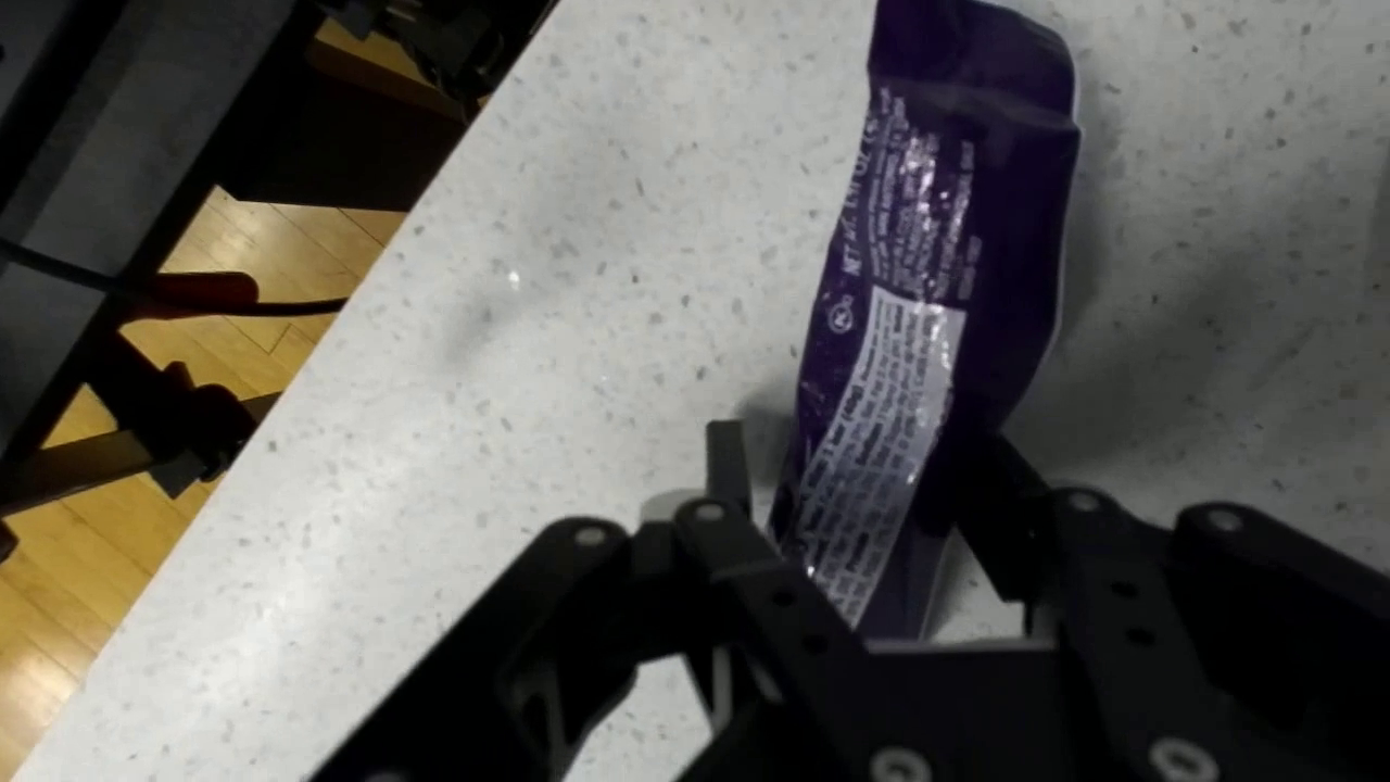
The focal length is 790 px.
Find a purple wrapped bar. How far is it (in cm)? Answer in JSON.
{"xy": [976, 196], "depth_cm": 12.9}
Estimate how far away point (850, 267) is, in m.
0.146
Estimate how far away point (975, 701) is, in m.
0.086
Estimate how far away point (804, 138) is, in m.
0.163
